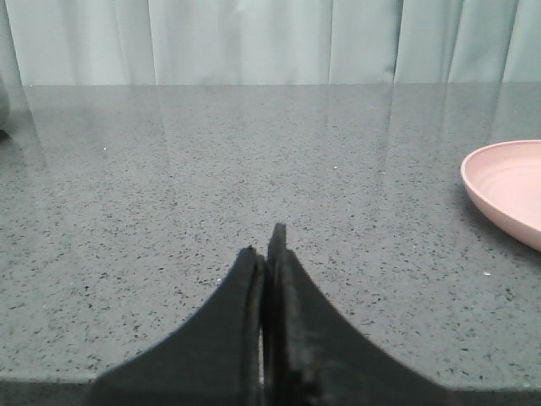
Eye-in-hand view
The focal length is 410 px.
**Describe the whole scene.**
A speckled grey surface fills most of the view, with a pale, pleated curtain or panel behind it. Part of a pink dish is visible on the right, and a rounded object is cut off at the left edge. The dark, pointed fingers of a gripper reach in from the bottom.

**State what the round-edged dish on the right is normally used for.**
It is normally used for holding or serving food.

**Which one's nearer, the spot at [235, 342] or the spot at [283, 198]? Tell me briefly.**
Going with the spot at [235, 342].

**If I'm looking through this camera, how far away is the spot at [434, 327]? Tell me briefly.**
Looks like 21 cm.

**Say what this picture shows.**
A dark gripper points out over a speckled grey countertop, with part of a pink dish at the right edge.

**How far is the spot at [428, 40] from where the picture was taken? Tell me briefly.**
The depth is 72 cm.

